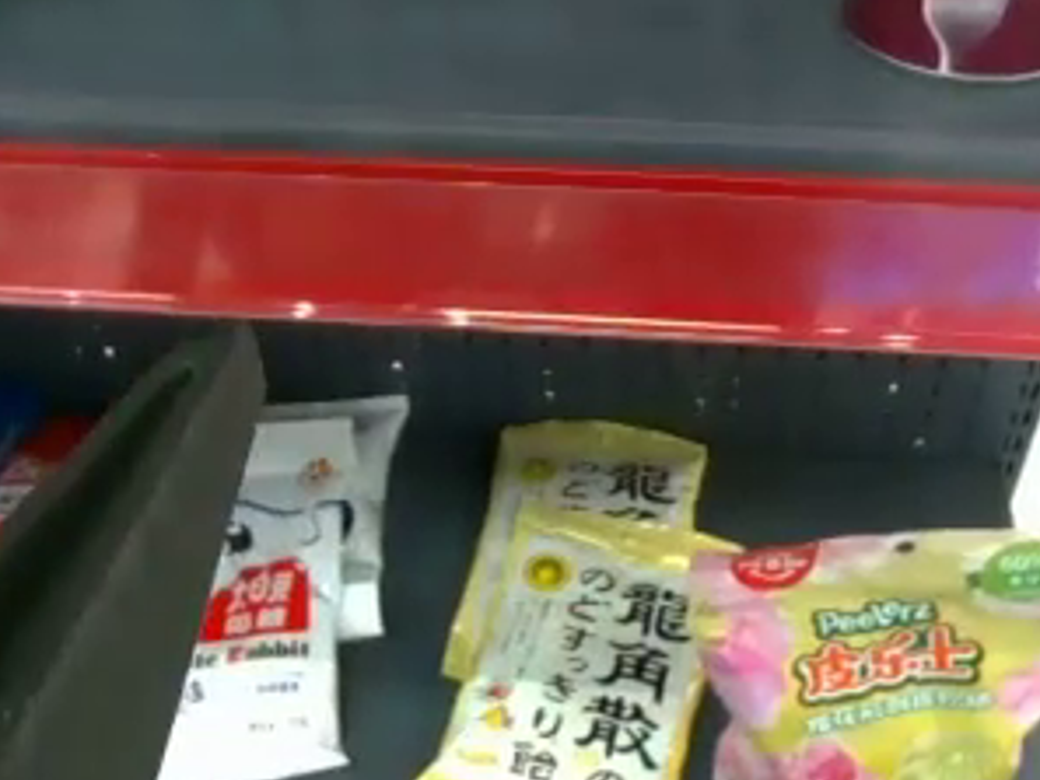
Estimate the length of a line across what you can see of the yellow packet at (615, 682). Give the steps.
Physical span: about 11.7 cm
Edges: (489, 647), (695, 704)
Span in pixels = sqrt((695 - 489)^2 + (704 - 647)^2) = 214 px
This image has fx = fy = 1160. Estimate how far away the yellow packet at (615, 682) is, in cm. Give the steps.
Distance from the camera = focal length * physical span / span in pixels = 1160 * 11.7 / 214 = 63.4 cm
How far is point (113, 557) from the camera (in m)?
0.090
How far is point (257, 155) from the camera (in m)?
0.278
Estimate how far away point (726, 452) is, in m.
0.775
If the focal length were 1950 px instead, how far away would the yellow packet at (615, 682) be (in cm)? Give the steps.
Distance from the camera = focal length * physical span / span in pixels = 1950 * 11.7 / 214 = 106.6 cm
